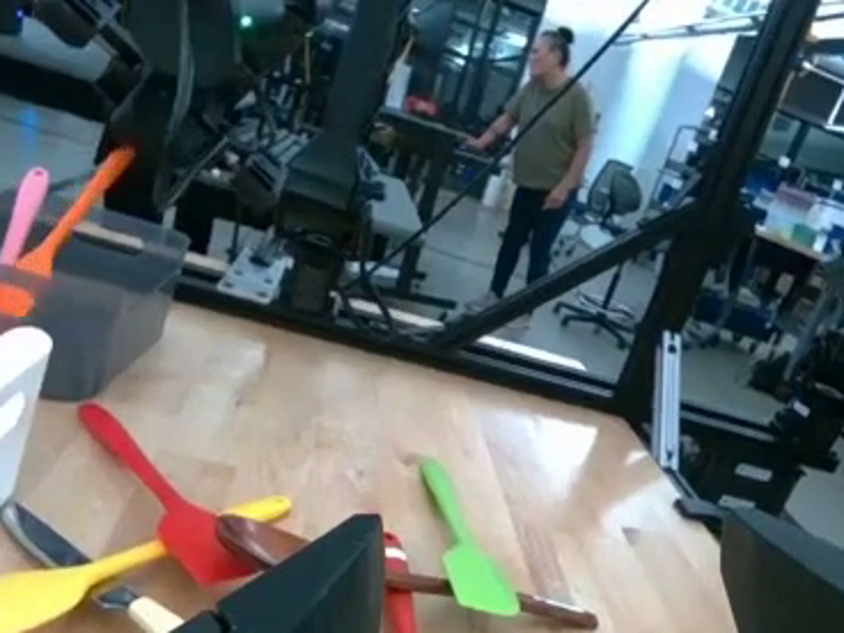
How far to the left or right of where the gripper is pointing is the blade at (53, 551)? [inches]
8.1 inches to the left
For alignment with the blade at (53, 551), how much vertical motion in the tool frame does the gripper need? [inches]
4.8 inches down
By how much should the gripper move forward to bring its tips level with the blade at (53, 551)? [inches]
7.8 inches
